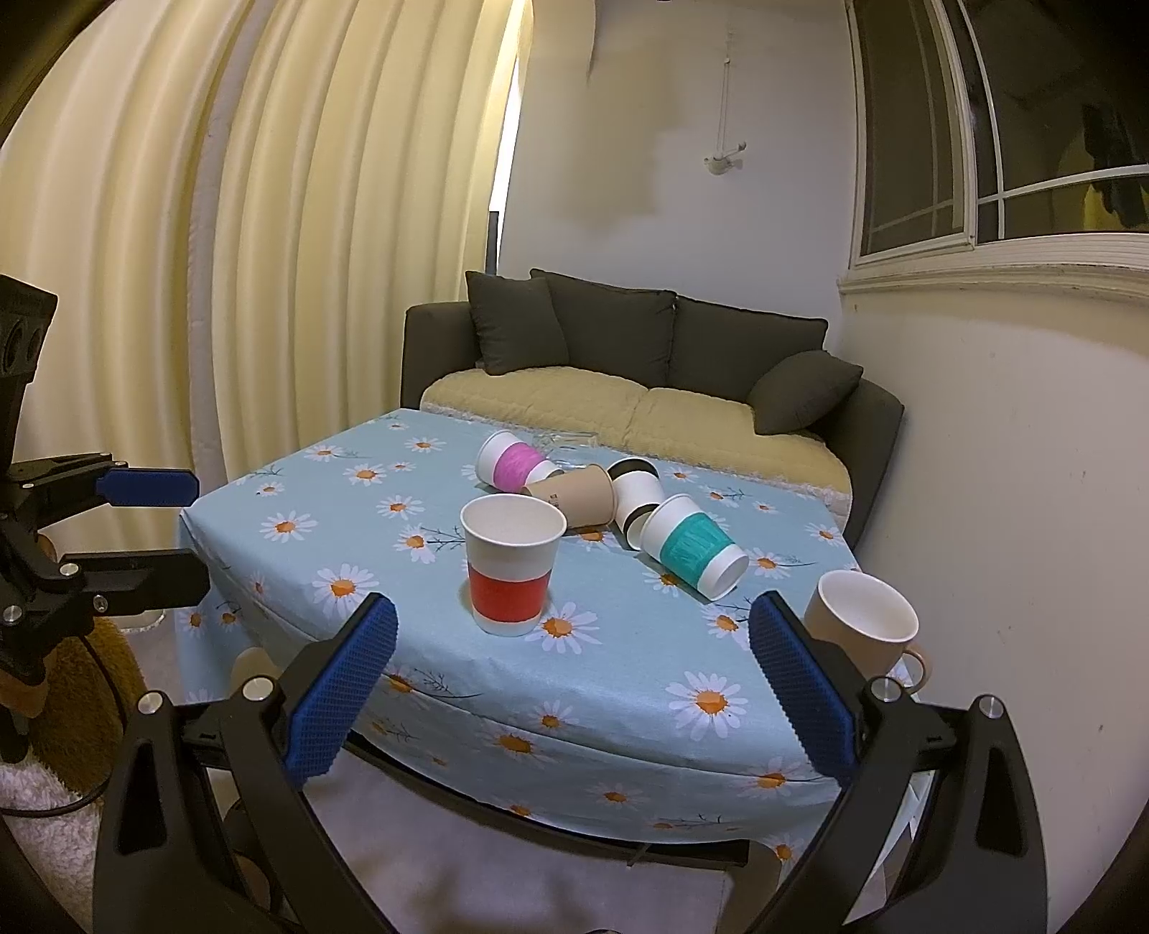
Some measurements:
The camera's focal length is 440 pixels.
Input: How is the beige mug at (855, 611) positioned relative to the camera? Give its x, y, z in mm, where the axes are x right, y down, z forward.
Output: 235, 111, 295
